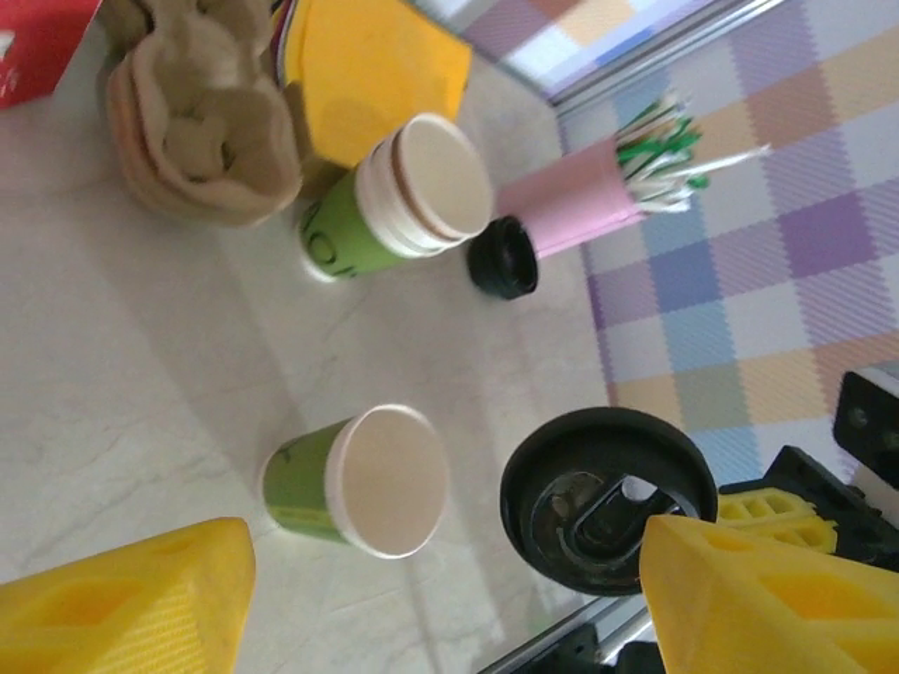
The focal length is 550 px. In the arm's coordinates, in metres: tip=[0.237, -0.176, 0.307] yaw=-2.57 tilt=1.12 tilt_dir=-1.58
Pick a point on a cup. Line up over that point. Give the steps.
Cup: pixel (363, 483)
Spot straight below the gripper: (7, 564)
Offset right in the image ≈ 0.178 m
Offset up in the image ≈ 0.052 m
Image right, in the arm's axes = (cos(yaw), sin(yaw)) = (cos(-2.57), sin(-2.57)) = (-0.841, -0.541)
Image up, in the arm's axes = (-sin(yaw), cos(yaw)) = (0.541, -0.841)
Move = offset right * image right + offset up * image up = 0.178 * (-0.841, -0.541) + 0.052 * (0.541, -0.841) = (-0.122, -0.140) m
Goal = tip + move = (0.237, -0.176) + (-0.122, -0.140) = (0.115, -0.316) m
Distance to move = sqrt((-0.122)^2 + (-0.140)^2) = 0.186 m
Lined up before the move (within 0.02 m)? 0.186 >= 0.02, so no
